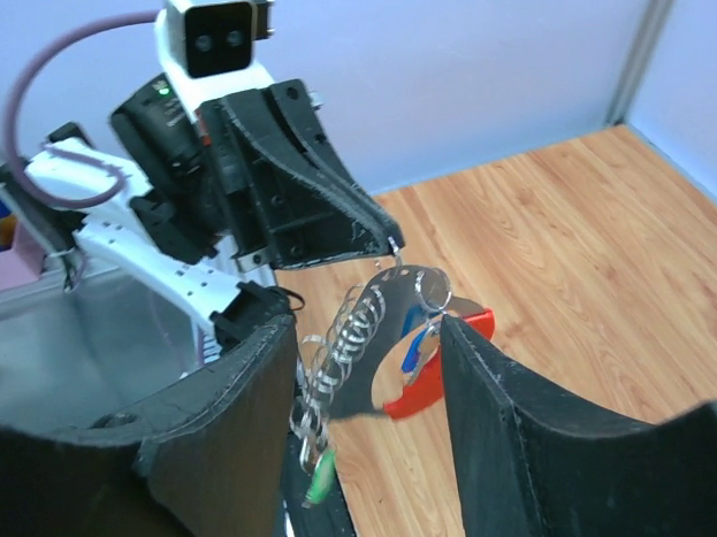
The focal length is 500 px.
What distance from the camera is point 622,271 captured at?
0.71m

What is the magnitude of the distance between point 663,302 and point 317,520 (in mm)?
540

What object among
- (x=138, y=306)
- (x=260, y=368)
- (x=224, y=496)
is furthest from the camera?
(x=138, y=306)

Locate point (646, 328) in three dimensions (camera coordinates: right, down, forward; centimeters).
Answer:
(38.9, 8.1, 65.3)

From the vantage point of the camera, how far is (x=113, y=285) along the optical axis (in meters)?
0.76

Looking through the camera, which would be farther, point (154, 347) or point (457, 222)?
point (457, 222)

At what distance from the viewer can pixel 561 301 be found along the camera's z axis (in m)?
0.69

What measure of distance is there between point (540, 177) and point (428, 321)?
70.9 cm

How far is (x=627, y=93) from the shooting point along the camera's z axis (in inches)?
35.65

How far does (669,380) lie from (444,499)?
0.32 m

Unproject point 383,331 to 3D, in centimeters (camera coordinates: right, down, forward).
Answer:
(1.2, 2.9, 22.4)

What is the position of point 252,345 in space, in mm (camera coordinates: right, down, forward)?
(-25, 18, 117)

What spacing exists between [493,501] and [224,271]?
52.5 cm

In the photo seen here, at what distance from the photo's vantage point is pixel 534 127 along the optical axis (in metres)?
0.92

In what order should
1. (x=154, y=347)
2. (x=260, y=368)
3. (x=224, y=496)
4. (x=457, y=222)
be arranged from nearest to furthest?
(x=224, y=496) → (x=260, y=368) → (x=154, y=347) → (x=457, y=222)

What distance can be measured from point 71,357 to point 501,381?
2.430ft

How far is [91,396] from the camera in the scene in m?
0.65

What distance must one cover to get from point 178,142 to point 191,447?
0.30 meters

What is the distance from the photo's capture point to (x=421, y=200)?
833mm

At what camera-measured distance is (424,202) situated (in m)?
0.83

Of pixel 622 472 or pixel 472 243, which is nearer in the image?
pixel 622 472

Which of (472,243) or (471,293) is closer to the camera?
(471,293)

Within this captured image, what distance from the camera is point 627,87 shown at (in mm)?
898
